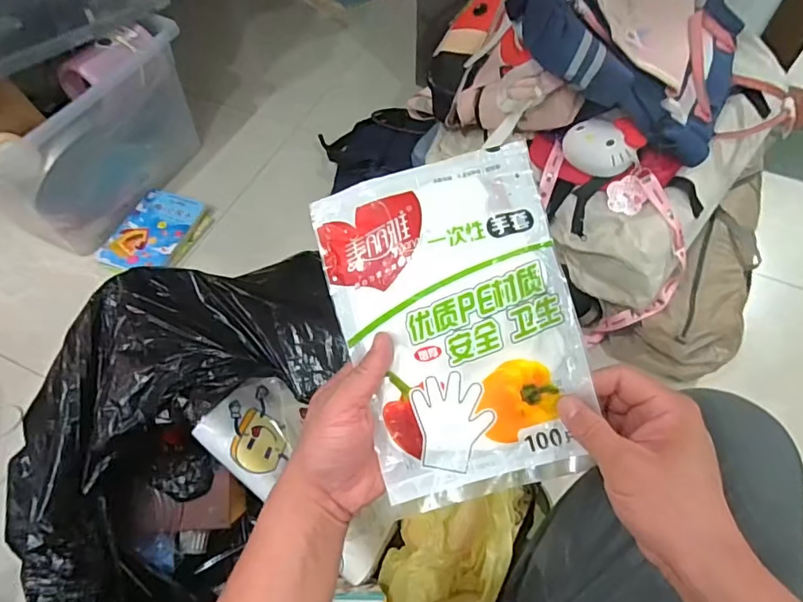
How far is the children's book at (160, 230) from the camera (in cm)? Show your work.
Edge pixels: (96, 258), (211, 212)
True size ~ 27.3 cm
Size in the image = sqrt((211 - 96)**2 + (258 - 212)**2) = 124 px
Focal length ~ 510 px
Depth = focal length * true size / size in the image = 510 * 27.3 / 124 = 112.3 cm
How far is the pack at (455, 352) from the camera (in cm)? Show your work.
Edge pixels: (413, 168), (507, 488)
True size ~ 22.8 cm
Size in the image = sqrt((507 - 413)**2 + (488 - 168)**2) = 334 px
Depth = focal length * true size / size in the image = 510 * 22.8 / 334 = 34.8 cm
